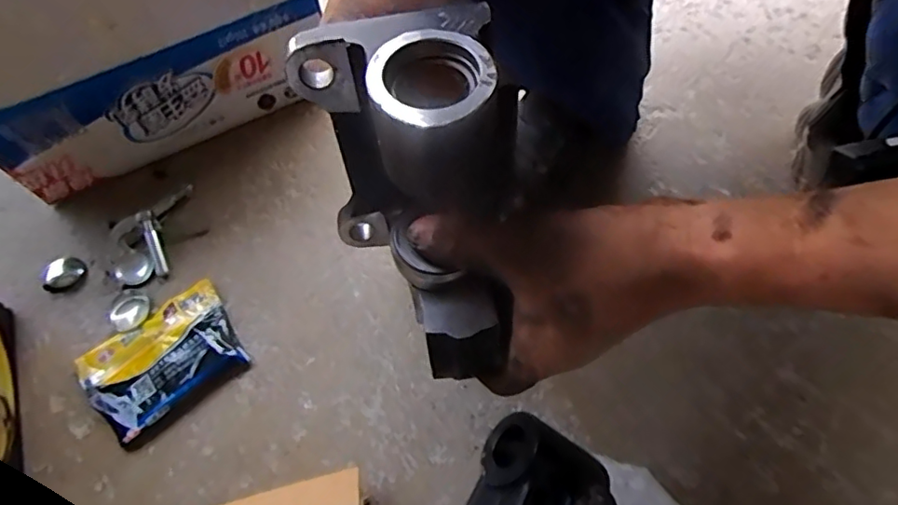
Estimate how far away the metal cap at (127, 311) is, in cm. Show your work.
Endpoints: (109, 311), (150, 311)
Physical size ≈ 3.4 cm
Size in the image = 150 - 109 = 41 px
Focal length ≈ 560 px
Distance from the camera = focal length * physical size / size in the image = 560 * 3.4 / 41 = 46.4 cm
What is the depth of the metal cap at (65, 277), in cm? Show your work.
Endpoints: (42, 274), (87, 274)
Physical size ≈ 3.8 cm
Size in the image = 87 - 42 = 45 px
Distance from the camera = focal length * physical size / size in the image = 560 * 3.8 / 45 = 47.3 cm
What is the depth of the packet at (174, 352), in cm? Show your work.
Endpoints: (92, 406), (229, 319)
Physical size ≈ 13.0 cm
Size in the image = sqrt((229 - 92)^2 + (406 - 319)^2) = 162 px
Distance from the camera = focal length * physical size / size in the image = 560 * 13.0 / 162 = 44.9 cm
